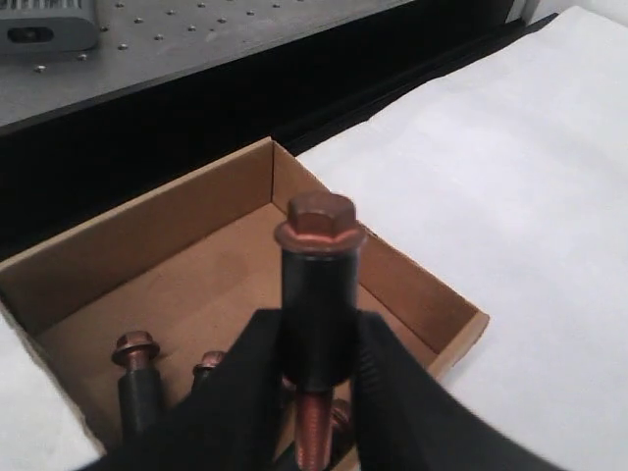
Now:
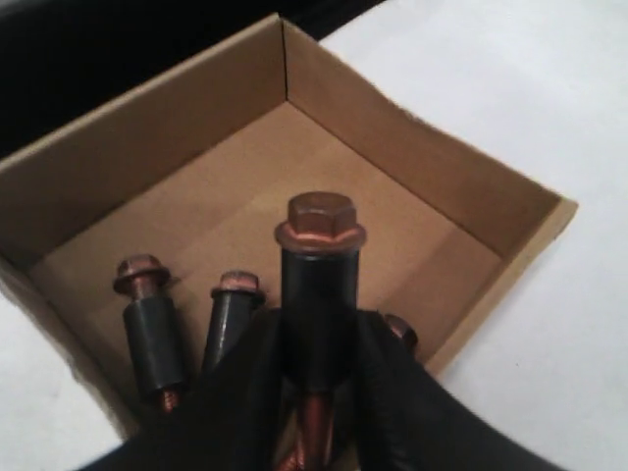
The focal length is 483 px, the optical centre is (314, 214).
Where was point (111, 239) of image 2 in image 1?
[110, 314]
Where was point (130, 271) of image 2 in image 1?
[127, 345]
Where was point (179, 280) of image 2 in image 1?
[166, 355]
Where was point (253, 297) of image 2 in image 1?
hidden
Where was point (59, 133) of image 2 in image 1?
[85, 229]
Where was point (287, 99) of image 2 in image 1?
[271, 201]
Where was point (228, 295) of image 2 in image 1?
[207, 372]
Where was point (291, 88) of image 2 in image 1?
[276, 193]
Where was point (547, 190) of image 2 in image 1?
[467, 303]
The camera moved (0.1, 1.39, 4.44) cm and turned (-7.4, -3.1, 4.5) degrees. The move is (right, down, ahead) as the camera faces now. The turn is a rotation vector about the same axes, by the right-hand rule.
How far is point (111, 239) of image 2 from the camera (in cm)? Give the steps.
In image 1: (110, 314)
Lens distortion: small
Corrected for the turn = (110, 314) rotated by (7.4, 3.1, -4.5) degrees = (149, 263)
Parallax in x = 149 − 111 = 38 px
Pixels from centre = 149 − 314 = -165 px
Depth = (focal length × move right − pixels from centre × move ahead) ÷ parallax = (483 × 0.1 − (-165) × 4.44) ÷ 38 = (48.3 − (-732.6)) ÷ 38 = 780.9 ÷ 38 = 20.6 cm
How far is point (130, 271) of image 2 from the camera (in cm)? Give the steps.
In image 1: (127, 345)
Lens distortion: small
Corrected for the turn = (127, 345) rotated by (7.4, 3.1, -4.5) degrees = (169, 291)
Parallax in x = 169 − 130 = 39 px
Pixels from centre = 169 − 314 = -145 px
Depth = (focal length × move right − pixels from centre × move ahead) ÷ parallax = (483 × 0.1 − (-145) × 4.44) ÷ 39 = (48.3 − (-643.8)) ÷ 39 = 692.1 ÷ 39 = 17.7 cm
